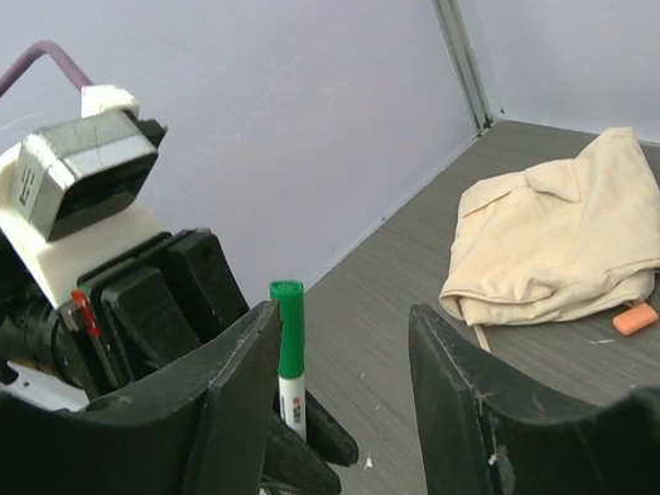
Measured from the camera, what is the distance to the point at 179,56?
0.689 m

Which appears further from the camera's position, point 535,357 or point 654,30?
point 654,30

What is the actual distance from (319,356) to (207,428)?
653 mm

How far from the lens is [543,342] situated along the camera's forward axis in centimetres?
56.3

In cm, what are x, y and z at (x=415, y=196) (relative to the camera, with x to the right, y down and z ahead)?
(15.5, -9.2, 88.8)

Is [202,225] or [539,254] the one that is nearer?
[539,254]

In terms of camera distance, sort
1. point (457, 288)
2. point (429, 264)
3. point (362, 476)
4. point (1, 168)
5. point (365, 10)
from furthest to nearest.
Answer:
point (365, 10)
point (429, 264)
point (457, 288)
point (362, 476)
point (1, 168)

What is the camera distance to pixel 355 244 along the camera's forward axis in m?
0.945

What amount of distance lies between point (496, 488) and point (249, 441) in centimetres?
5.9

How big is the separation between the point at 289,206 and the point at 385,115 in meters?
0.239

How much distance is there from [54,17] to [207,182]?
278mm

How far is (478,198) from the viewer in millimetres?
750

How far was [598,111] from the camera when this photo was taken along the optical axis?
0.774m

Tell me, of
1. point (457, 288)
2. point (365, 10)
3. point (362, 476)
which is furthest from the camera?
point (365, 10)

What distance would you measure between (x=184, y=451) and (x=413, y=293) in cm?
66.8

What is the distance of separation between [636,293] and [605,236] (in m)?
0.083

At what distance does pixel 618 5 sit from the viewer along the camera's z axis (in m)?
0.641

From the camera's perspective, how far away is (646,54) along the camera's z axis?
2.136 feet

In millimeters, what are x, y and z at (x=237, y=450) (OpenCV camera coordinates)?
(-17, 38, 93)

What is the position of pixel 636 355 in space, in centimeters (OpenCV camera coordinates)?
(32.1, 11.3, 50.1)

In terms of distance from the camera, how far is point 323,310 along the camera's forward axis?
0.783m

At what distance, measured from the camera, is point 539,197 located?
2.179 feet

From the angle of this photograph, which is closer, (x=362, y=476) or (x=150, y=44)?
(x=362, y=476)
